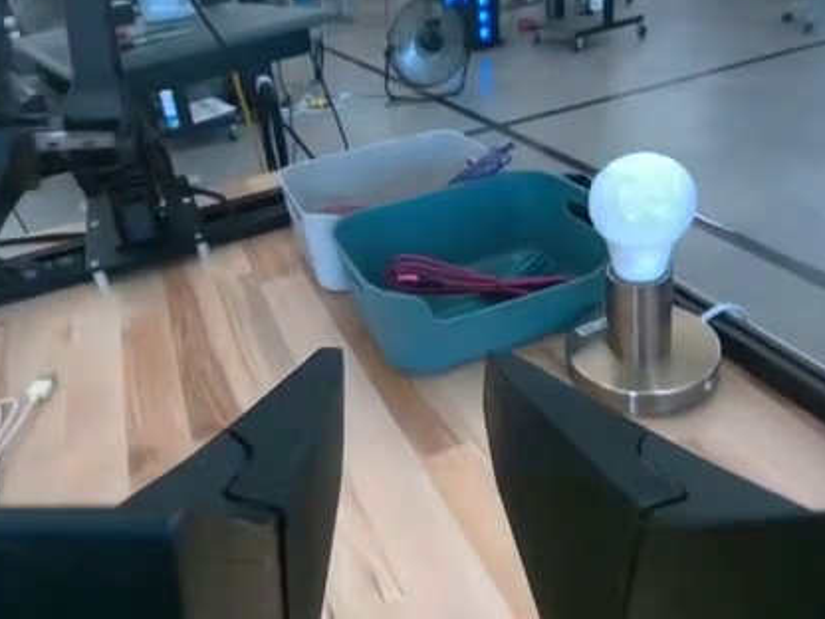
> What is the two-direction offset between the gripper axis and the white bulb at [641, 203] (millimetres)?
Shift 149 millimetres to the right and 39 millimetres down.
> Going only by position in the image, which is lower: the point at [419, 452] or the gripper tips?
In the image, the point at [419, 452] appears lower than the gripper tips.
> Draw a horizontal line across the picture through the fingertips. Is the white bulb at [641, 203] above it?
Yes.
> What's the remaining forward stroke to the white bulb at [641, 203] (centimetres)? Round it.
25 centimetres along the approach axis.
